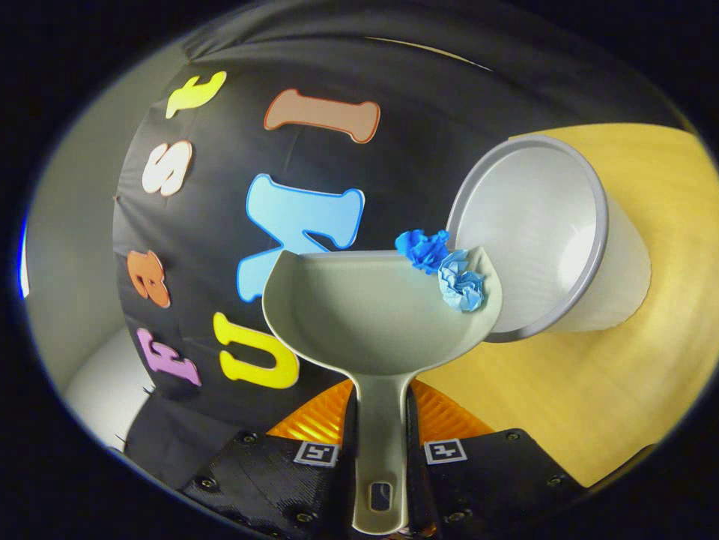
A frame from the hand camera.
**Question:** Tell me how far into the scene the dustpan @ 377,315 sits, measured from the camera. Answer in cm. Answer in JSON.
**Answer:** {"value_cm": 16.5}

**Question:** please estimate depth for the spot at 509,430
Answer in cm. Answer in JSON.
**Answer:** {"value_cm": 6.0}

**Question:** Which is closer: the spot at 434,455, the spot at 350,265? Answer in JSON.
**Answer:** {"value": "spot at 434,455"}

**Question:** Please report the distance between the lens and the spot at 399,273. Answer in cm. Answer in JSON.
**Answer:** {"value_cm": 18.2}

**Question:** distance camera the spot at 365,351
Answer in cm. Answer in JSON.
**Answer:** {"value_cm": 15.0}

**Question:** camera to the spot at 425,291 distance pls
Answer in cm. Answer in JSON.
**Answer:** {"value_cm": 17.1}

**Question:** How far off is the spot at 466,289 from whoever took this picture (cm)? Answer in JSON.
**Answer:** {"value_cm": 15.6}

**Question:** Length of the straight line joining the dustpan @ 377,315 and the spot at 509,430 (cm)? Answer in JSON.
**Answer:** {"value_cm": 11.9}

